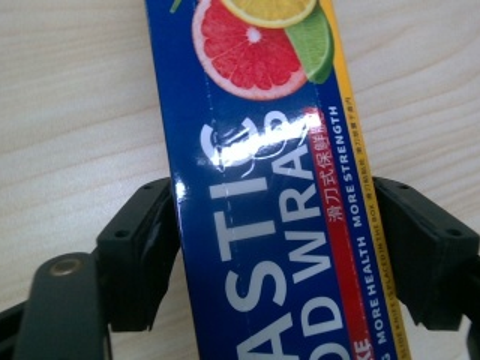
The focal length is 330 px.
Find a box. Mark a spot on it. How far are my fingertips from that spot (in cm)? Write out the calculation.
Where the fingertips would meet: at (269, 201), depth ≈ 11.4 cm
Box: at (261, 150), depth ≈ 6.9 cm
Ahead = object depth − fingertip depth = 6.9 − 11.4 = -4.5 cm
Right of the fingertips ≈ -0.5 cm
Down from the fingertips ≈ -1.4 cm
Total distance = √(ahead² + right² + down²) = √((-4.5)² + (-0.5)² + (-1.4)²) = 4.7 cm
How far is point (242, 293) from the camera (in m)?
0.064
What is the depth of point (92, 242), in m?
0.118
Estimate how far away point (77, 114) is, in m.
0.123
